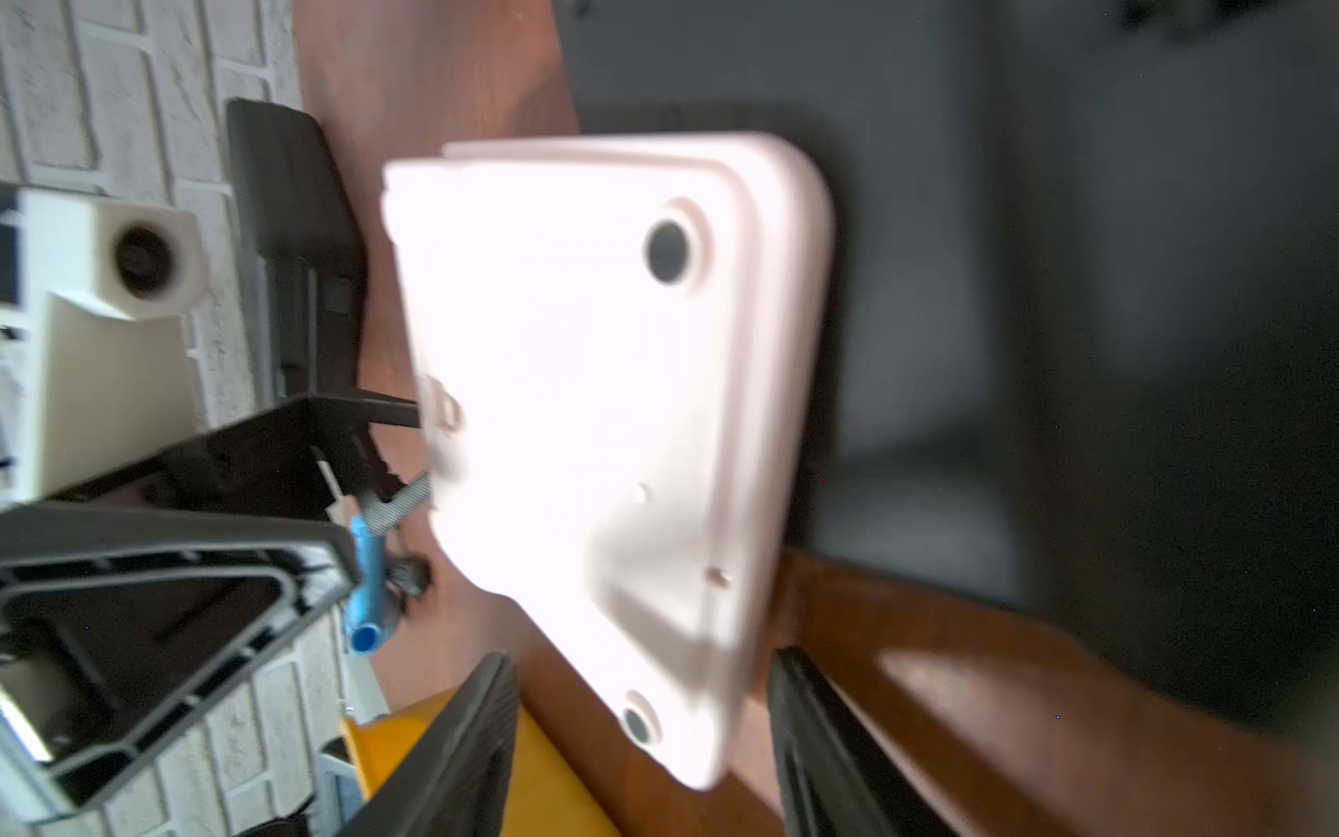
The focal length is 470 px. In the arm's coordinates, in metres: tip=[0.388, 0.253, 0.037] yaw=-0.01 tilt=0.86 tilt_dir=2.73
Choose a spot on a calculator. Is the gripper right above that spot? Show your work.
Calculator: pixel (617, 435)
Going straight down, the gripper lands at: (666, 667)
Error right in the picture ≈ -0.008 m
Error up in the picture ≈ 0.046 m
Picture right, in the arm's axes = (cos(yaw), sin(yaw)) = (cos(-0.01), sin(-0.01)) = (1.000, -0.010)
Picture up, in the arm's axes = (-sin(yaw), cos(yaw)) = (0.010, 1.000)
Move = error right × picture right + error up × picture up = -0.008 × (1.000, -0.010) + 0.046 × (0.010, 1.000) = (-0.008, 0.046) m
Goal = tip + move = (0.388, 0.253) + (-0.008, 0.046) = (0.380, 0.299) m
Length of the move = √((-0.008)² + 0.046²) = 0.047 m
Lined up (within 0.02 m)? 0.047 ≥ 0.02, so no
